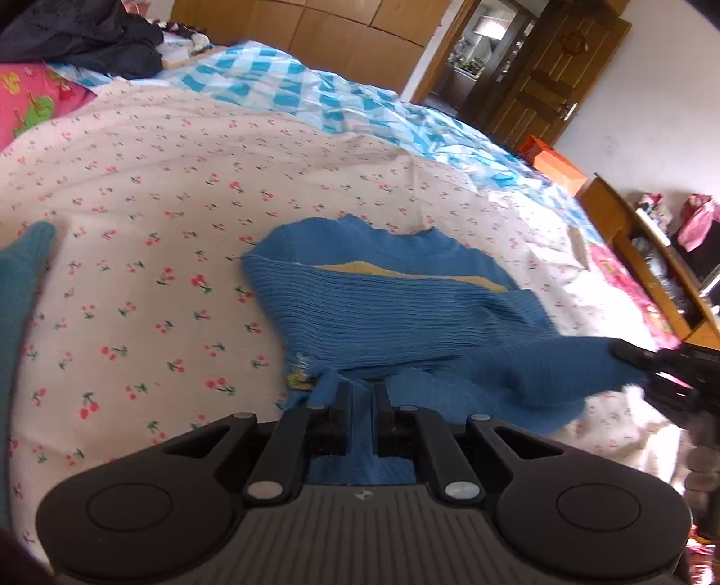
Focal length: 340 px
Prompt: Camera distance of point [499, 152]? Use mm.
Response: 1117 millimeters

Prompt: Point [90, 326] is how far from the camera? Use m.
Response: 0.174 meters

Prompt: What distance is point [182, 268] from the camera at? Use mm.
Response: 238 millimeters

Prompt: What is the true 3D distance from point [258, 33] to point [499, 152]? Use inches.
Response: 63.5 inches

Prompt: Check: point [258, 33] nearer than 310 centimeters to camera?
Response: yep

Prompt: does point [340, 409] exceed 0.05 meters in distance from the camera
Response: yep

